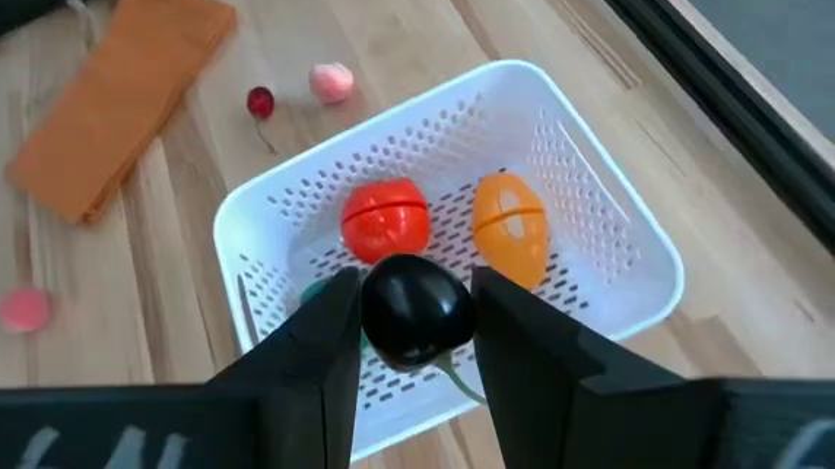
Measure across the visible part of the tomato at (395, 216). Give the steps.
True span ~ 5.2 cm
Endpoints: (342, 230), (428, 209)
Span in pixels = sqrt((428 - 342)**2 + (230 - 209)**2) = 89 px
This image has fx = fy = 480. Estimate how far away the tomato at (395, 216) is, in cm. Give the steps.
Depth = focal length * true span / span in pixels = 480 * 5.2 / 89 = 28.0 cm
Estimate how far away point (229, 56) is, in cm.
41.8
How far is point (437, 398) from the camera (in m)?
0.28
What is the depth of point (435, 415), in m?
0.20
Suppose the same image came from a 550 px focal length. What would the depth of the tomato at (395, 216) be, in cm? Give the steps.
Depth = focal length * true span / span in pixels = 550 * 5.2 / 89 = 32.1 cm
